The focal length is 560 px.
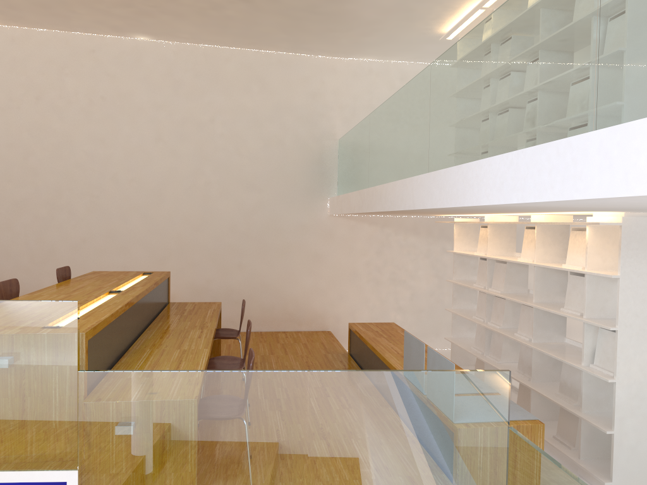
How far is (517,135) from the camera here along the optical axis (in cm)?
257

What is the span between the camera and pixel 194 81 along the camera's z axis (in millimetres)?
7106

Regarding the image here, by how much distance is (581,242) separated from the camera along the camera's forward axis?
4.03 meters

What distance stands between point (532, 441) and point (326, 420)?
1.33 meters

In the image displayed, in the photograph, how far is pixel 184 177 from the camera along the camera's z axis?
7136 mm

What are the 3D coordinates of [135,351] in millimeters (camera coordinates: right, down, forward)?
(-1206, 699, 3594)

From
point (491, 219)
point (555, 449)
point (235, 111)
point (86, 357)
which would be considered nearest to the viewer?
point (86, 357)

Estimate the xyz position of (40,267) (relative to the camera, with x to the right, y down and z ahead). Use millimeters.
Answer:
(-3504, 309, 6928)

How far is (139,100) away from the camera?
7.02m

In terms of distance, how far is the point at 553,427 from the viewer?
4.49 m

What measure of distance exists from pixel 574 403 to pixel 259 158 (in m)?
4.74

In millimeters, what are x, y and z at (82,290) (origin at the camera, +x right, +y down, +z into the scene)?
(-1795, 355, 4172)

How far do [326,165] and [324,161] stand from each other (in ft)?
0.17

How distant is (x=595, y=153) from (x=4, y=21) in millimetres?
7089

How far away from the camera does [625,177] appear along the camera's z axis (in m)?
1.68

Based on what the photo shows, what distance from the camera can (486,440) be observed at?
2.66 meters

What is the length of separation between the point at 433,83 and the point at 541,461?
240cm

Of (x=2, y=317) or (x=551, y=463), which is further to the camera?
(x=2, y=317)

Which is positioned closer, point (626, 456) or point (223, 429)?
point (223, 429)

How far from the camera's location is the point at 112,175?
7.01 m

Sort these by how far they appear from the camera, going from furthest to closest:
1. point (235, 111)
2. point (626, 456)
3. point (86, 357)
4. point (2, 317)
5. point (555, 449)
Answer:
1. point (235, 111)
2. point (555, 449)
3. point (626, 456)
4. point (86, 357)
5. point (2, 317)

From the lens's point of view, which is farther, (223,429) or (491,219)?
(491,219)

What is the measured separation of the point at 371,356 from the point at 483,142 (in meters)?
2.78
